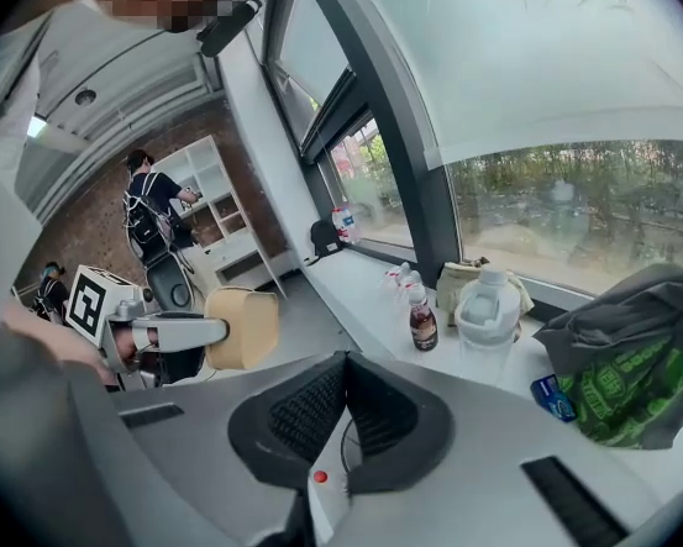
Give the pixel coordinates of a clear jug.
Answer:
(488, 308)

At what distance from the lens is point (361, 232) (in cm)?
113.0

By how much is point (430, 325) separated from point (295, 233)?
3.669ft

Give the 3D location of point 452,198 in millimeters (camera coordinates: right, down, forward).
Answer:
(319, -213, 457)

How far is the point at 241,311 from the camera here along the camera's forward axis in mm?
203

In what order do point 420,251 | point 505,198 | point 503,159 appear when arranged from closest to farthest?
point 503,159 < point 505,198 < point 420,251

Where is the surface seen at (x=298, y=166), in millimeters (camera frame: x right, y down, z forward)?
(-305, -742, 1154)

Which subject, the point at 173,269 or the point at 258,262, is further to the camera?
the point at 258,262

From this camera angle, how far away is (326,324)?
1314mm

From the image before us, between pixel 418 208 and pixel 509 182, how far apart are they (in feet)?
0.764

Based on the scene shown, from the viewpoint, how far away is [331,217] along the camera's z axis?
128.6cm

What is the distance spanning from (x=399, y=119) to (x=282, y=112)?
3.590 feet

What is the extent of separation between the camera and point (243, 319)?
207 millimetres

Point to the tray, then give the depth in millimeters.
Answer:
(245, 326), 209 millimeters

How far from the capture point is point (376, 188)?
78.5 centimetres

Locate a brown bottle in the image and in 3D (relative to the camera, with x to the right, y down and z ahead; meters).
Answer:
(421, 320), at (0.161, 0.096, 0.354)

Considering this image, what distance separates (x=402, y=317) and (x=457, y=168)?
444 mm

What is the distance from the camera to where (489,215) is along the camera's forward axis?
0.394 metres

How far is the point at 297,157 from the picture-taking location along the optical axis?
3.685ft

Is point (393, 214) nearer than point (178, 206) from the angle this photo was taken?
Yes
